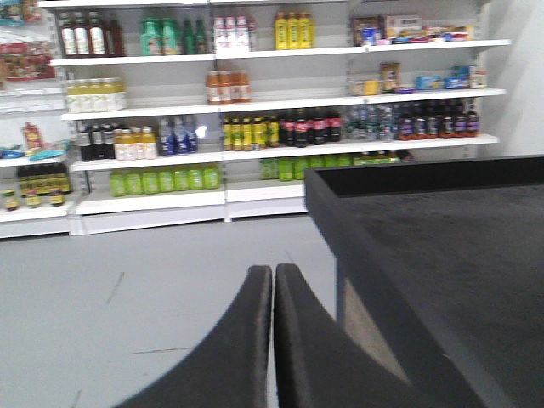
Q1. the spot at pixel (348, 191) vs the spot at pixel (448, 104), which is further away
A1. the spot at pixel (448, 104)

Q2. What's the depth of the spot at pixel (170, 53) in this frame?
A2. ~7.8ft

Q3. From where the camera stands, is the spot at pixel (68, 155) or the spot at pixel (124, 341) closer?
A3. the spot at pixel (124, 341)

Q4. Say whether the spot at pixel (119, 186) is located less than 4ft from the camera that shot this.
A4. no

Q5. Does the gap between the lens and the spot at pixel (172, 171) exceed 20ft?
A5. no

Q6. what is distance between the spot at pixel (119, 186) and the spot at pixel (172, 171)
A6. ~1.1ft

